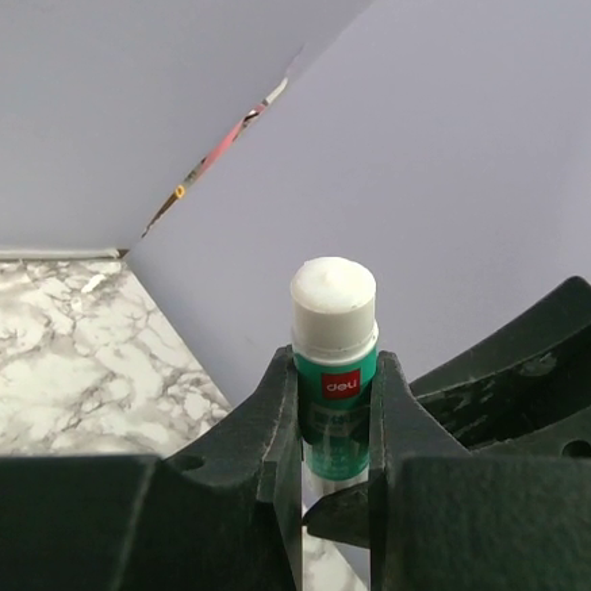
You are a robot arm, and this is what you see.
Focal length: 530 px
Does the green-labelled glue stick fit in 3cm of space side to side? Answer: Yes
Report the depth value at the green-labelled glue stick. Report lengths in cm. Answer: 10.8cm
